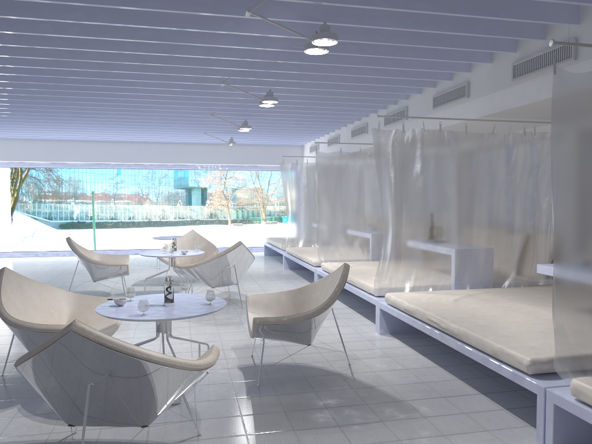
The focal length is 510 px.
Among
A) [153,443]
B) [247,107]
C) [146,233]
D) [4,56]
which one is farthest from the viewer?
[146,233]

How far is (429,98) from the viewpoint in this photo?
19.1 feet

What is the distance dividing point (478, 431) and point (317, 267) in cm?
434

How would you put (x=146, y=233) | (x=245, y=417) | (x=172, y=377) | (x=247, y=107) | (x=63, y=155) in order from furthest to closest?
(x=146, y=233) → (x=63, y=155) → (x=247, y=107) → (x=245, y=417) → (x=172, y=377)

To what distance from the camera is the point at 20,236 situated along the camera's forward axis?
40.2 ft

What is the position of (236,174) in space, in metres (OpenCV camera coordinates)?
(-1.54, -1.24, 13.30)

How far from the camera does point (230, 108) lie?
7.26 metres

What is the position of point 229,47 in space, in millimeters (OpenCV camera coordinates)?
(-536, -1416, 4151)

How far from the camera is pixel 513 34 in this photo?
3.90m

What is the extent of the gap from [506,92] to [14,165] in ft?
32.4

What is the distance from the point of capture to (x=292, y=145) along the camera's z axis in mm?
11752

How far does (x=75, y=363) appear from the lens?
6.68ft

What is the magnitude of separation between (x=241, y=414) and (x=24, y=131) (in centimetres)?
863

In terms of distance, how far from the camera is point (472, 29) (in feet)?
12.5

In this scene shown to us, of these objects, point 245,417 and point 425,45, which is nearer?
point 245,417

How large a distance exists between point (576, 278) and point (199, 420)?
2114 millimetres

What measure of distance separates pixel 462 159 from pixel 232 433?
3.27 meters

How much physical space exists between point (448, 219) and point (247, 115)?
154 inches

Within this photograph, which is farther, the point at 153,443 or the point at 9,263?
the point at 9,263

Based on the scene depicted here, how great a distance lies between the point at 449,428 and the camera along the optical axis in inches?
108

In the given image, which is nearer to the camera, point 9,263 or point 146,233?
point 9,263

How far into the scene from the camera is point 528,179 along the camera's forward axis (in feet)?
16.1

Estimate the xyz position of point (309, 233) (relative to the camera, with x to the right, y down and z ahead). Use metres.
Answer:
(0.24, 0.21, 9.06)
